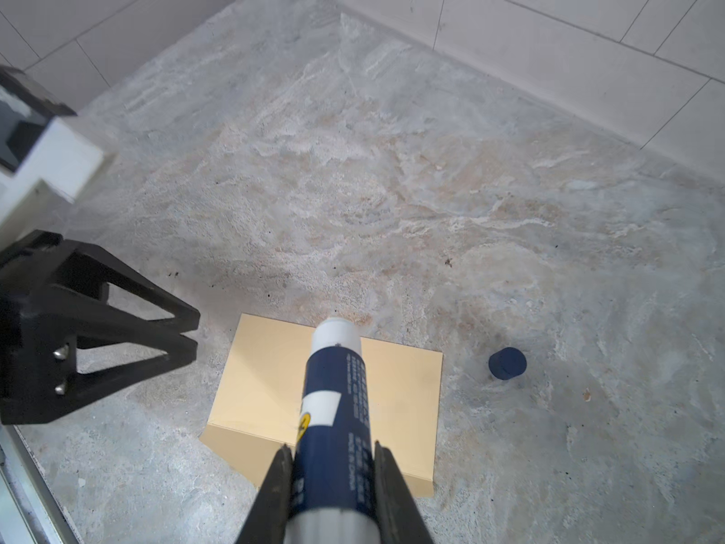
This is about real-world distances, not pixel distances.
The direct distance between pixel (456, 513) and pixel (633, 85) works out to 20 in.
From pixel (316, 371) to pixel (38, 406) it is 6 in.
Pixel (316, 371) appears at a camera distance of 4 in.
The Euclidean distance from pixel (404, 407) to pixel (177, 483) measures 9 in.
